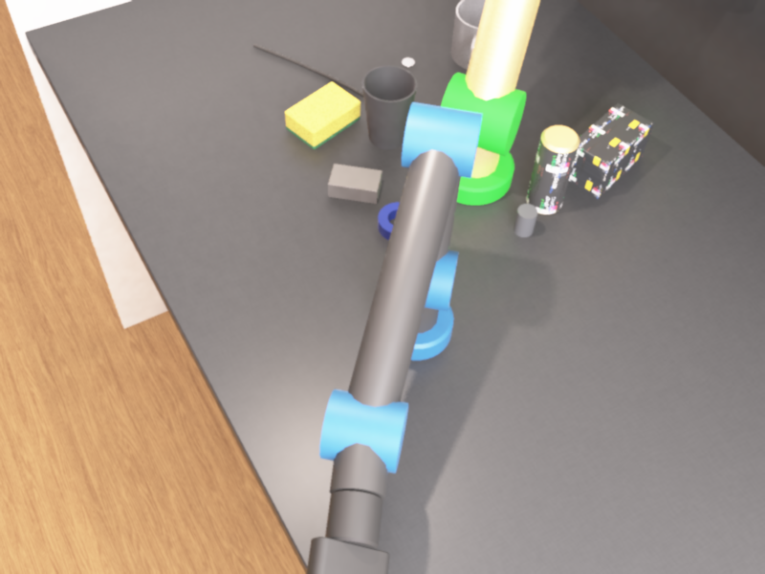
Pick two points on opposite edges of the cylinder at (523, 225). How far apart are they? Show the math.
Real size ≈ 4.8 cm
Edges: (521, 237), (529, 204)
Size in pixels = √((529 - 521)² + (237 - 204)²) = 34 px
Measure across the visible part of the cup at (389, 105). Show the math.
Real size ≈ 12.5 cm
Edges: (389, 65), (389, 148)
Size in pixels = 148 - 65 = 83 px
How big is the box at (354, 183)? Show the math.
Real size ≈ 7.6 cm
Edges: (328, 179), (380, 187)
Size in pixels = √((380 - 328)² + (187 - 179)²) = 53 px
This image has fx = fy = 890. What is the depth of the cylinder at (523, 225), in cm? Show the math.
Depth = focal length · real size / size in pixels = 890 · 4.8 / 34 = 125.6 cm
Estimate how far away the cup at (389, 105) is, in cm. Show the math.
Depth = focal length · real size / size in pixels = 890 · 12.5 / 83 = 134.0 cm
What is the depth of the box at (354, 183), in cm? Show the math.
Depth = focal length · real size / size in pixels = 890 · 7.6 / 53 = 127.6 cm
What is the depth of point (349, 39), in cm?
153.4
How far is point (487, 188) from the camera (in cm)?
128.9
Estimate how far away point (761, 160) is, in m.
1.56
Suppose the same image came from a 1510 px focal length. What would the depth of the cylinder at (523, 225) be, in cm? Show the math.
Depth = focal length · real size / size in pixels = 1510 · 4.8 / 34 = 213.2 cm
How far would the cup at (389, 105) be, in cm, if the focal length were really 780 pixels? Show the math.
Depth = focal length · real size / size in pixels = 780 · 12.5 / 83 = 117.5 cm
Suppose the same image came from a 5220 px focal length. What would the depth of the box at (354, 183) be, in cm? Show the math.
Depth = focal length · real size / size in pixels = 5220 · 7.6 / 53 = 748.5 cm
